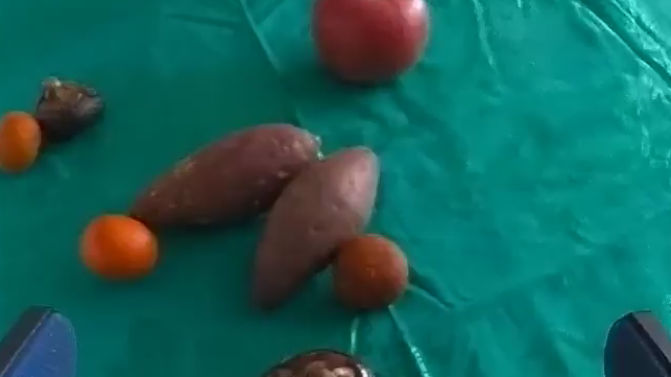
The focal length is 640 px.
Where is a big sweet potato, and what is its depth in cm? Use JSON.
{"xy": [324, 205], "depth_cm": 27.2}
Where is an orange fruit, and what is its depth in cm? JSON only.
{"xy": [115, 248], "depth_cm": 26.5}
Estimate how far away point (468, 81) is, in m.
0.38
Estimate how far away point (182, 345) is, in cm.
25.5
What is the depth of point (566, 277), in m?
0.28
